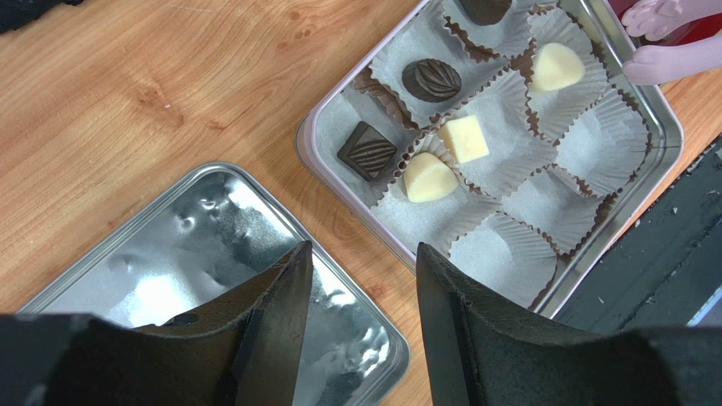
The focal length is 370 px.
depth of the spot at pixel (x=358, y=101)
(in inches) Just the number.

8.6

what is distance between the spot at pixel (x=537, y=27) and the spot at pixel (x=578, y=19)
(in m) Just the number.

0.025

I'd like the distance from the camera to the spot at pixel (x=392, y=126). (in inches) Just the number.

8.7

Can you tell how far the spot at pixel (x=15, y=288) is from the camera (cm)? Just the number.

18.6

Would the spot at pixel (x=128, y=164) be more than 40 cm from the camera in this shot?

No.

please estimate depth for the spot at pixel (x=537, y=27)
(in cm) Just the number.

22.8

